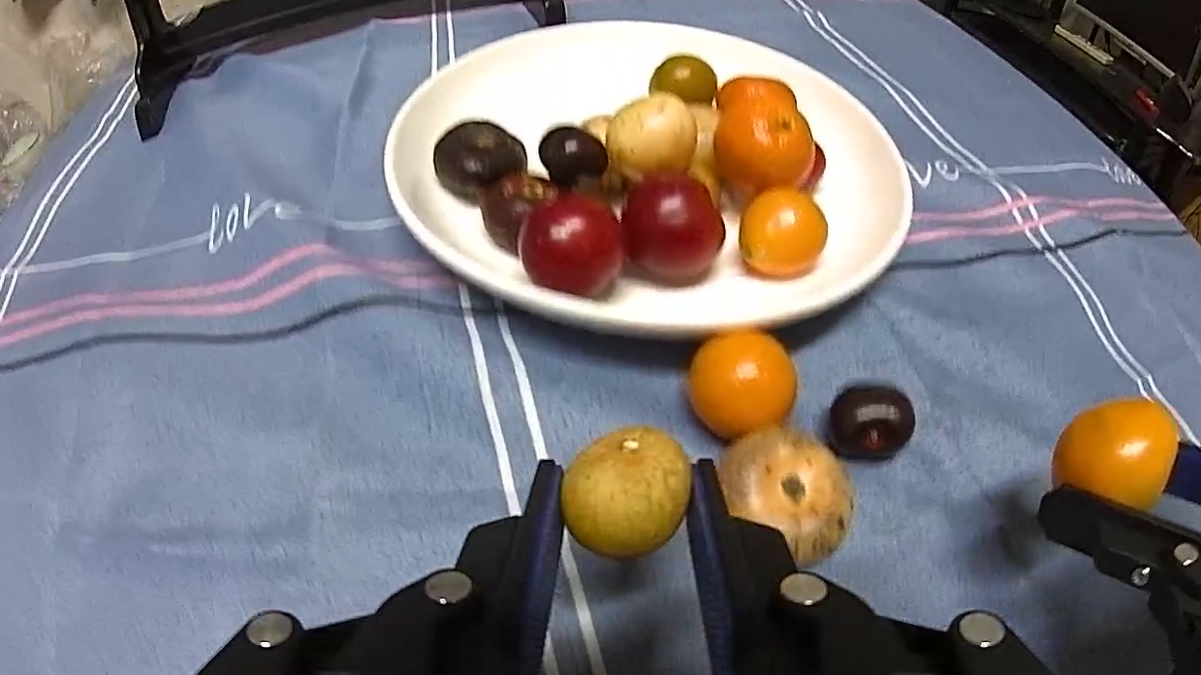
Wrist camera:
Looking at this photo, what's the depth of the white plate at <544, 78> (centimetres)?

33.4cm

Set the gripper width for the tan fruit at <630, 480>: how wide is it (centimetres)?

2.5cm

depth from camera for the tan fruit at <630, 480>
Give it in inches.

4.2in

